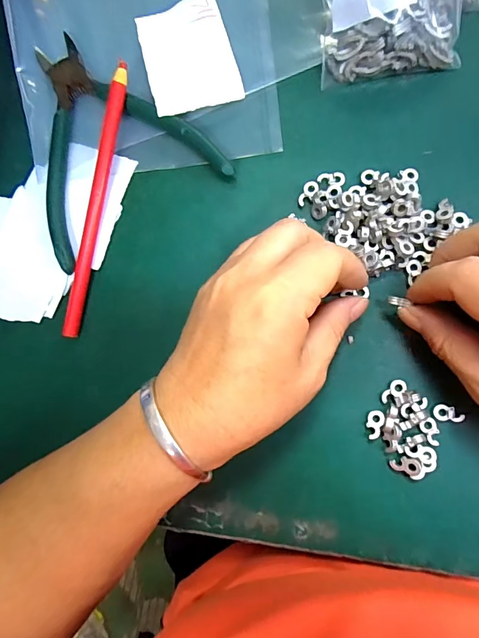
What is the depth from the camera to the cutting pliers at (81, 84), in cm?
24.9
